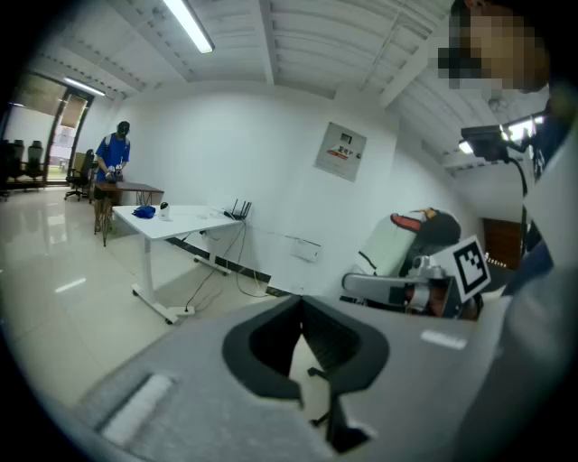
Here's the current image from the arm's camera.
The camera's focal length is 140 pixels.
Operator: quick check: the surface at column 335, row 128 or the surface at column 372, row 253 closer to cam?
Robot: surface at column 372, row 253
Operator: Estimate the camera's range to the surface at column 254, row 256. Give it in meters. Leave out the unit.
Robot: 1.63
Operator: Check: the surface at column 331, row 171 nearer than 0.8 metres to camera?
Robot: Nope
